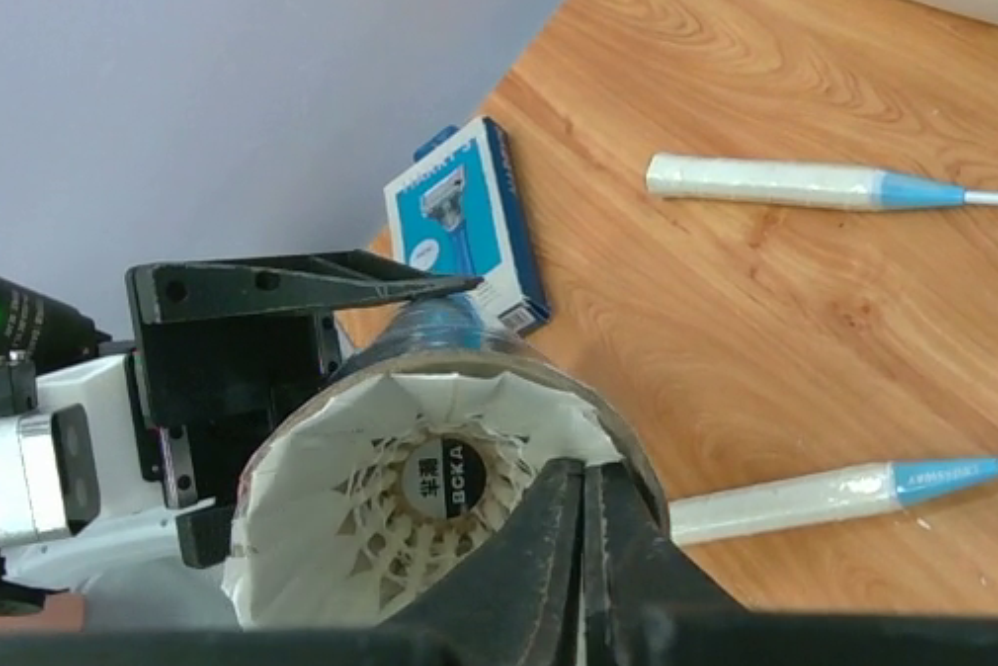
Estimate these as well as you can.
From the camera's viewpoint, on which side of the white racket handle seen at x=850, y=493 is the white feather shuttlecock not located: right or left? right
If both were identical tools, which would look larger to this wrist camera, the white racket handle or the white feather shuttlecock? the white feather shuttlecock
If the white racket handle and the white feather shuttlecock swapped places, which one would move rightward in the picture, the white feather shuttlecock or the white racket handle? the white feather shuttlecock
